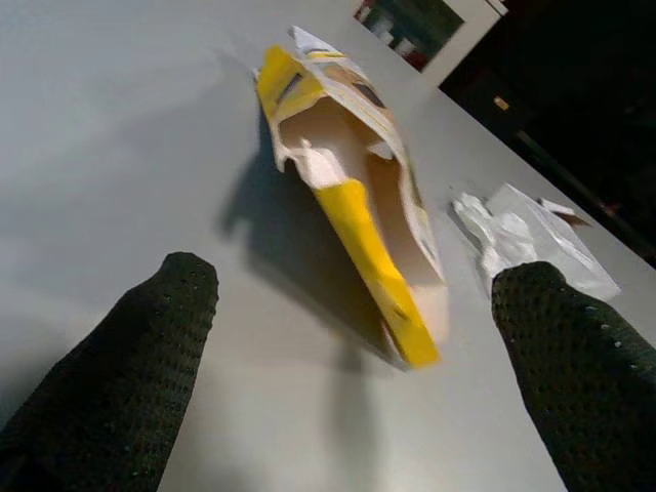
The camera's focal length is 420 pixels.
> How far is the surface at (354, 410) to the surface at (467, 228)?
The vector from the surface at (354, 410) to the surface at (467, 228) has a length of 0.221 metres.
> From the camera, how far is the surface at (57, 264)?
Relative to the camera, the surface at (57, 264) sits at a depth of 0.112 metres.
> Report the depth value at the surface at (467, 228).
The surface at (467, 228) lies at roughly 0.326 metres from the camera.
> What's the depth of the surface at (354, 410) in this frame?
In this image, the depth of the surface at (354, 410) is roughly 0.143 metres.
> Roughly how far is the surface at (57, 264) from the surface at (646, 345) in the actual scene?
As the crow flies, the surface at (57, 264) to the surface at (646, 345) is 0.131 metres.
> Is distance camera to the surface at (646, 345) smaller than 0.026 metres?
No.
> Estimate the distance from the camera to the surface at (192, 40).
Along the camera's viewing axis, the surface at (192, 40) is 0.234 metres out.
